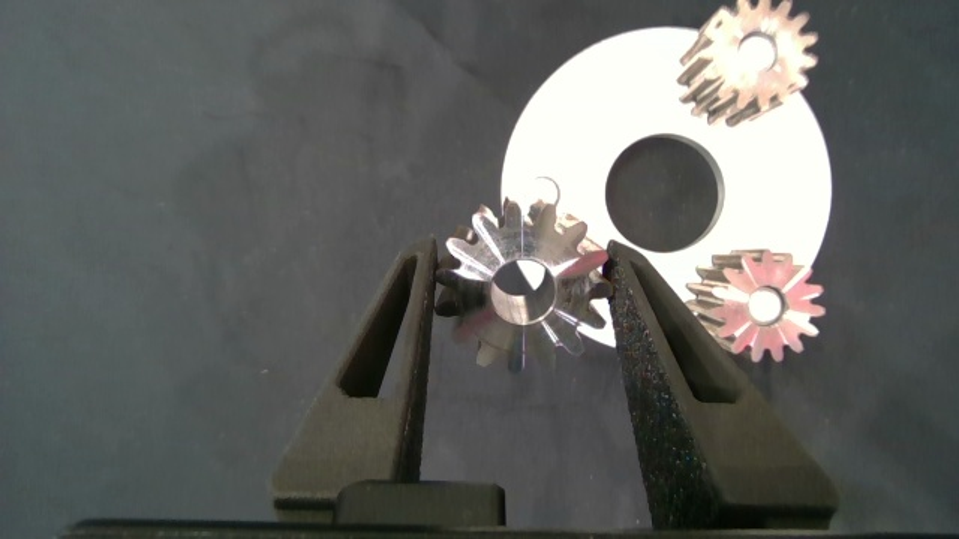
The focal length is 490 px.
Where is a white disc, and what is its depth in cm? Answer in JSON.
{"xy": [604, 105], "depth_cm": 20.5}
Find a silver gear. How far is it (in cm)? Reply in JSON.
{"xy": [520, 324], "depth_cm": 11.5}
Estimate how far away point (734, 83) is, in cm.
17.5
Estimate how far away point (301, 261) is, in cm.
22.0
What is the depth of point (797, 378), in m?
0.215
